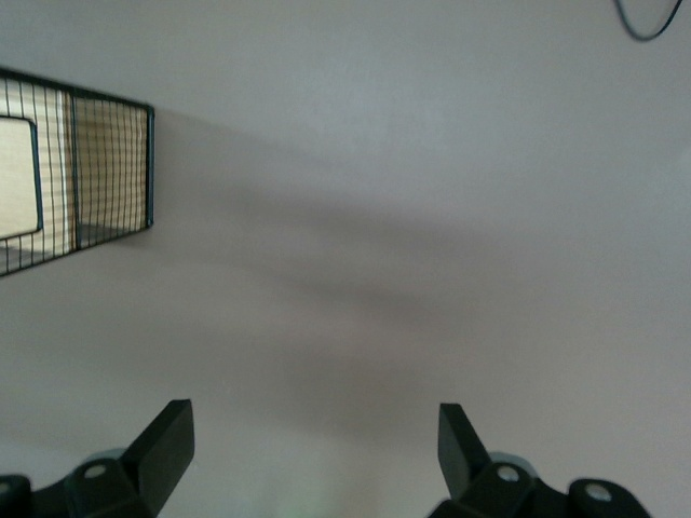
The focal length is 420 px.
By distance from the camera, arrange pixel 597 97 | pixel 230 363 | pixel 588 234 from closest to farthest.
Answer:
pixel 597 97
pixel 588 234
pixel 230 363

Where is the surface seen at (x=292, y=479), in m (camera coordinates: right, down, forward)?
(-0.088, 0.345, 0.654)

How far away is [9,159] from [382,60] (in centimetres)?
40.0

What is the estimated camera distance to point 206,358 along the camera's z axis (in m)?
0.607

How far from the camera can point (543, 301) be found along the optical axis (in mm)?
564

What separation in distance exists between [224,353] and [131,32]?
1.416 ft

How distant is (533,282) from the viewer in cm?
55.8

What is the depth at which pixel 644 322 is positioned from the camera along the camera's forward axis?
56.6 cm

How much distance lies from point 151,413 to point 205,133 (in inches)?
16.83

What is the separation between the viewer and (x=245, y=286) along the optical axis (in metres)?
0.577

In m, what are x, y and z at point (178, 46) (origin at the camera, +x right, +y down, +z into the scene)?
(-0.206, -0.260, 0.504)

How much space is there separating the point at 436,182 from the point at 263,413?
1.370 ft

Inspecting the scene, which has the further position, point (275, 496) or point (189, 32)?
point (275, 496)

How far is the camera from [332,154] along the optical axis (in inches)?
20.79

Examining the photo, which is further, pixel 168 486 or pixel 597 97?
pixel 597 97

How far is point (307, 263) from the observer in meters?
0.565

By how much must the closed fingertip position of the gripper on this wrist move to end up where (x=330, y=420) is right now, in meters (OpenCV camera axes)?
(-0.015, 0.179, 0.460)

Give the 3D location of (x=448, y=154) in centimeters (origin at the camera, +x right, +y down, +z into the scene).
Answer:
(12.5, -13.2, 52.2)

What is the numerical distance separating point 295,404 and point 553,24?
0.598m

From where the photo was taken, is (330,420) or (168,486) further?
(330,420)

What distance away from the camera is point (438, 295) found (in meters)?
0.568

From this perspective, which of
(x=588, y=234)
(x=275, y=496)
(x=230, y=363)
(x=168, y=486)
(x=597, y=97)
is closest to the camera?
(x=168, y=486)

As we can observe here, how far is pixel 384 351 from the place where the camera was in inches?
23.31

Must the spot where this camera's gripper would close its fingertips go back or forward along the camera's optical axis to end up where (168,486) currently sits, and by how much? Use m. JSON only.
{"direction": "back", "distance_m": 0.035}

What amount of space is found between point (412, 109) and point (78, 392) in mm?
636

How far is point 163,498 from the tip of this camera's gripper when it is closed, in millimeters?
60

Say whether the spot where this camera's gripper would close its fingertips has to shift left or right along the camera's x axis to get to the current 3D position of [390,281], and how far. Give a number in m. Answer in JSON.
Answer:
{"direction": "right", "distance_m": 0.068}
